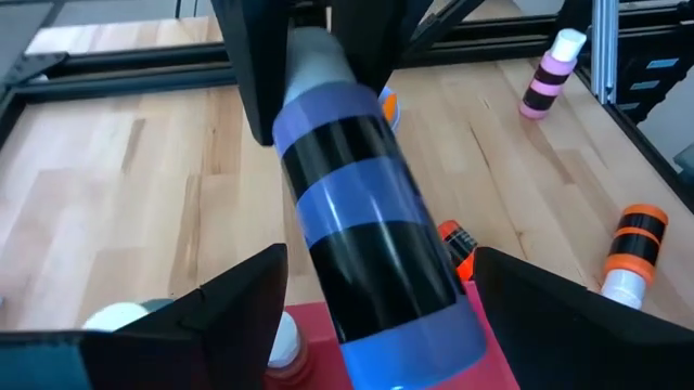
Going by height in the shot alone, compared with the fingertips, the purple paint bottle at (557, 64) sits higher.
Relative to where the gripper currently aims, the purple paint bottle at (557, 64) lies 20.9 centimetres to the right and 6.3 centimetres up.
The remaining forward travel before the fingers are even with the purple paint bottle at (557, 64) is 30.0 centimetres.
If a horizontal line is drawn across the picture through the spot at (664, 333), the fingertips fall above it.
